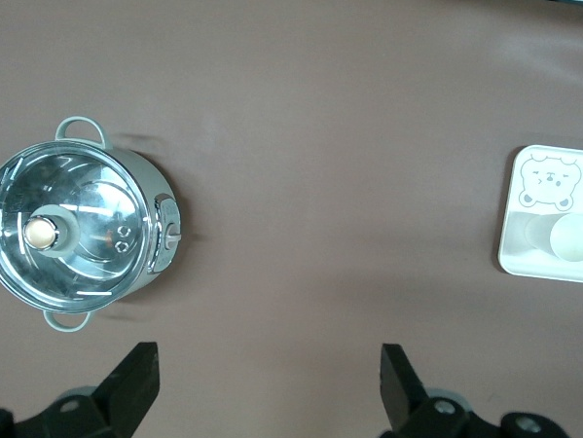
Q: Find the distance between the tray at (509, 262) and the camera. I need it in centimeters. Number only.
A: 63.9
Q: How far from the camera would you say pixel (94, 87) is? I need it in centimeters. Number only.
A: 63.7
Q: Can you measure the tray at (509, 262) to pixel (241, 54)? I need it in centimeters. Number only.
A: 57.4
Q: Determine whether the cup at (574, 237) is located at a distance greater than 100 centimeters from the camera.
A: Nope
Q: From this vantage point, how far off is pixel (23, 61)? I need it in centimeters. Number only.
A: 63.5
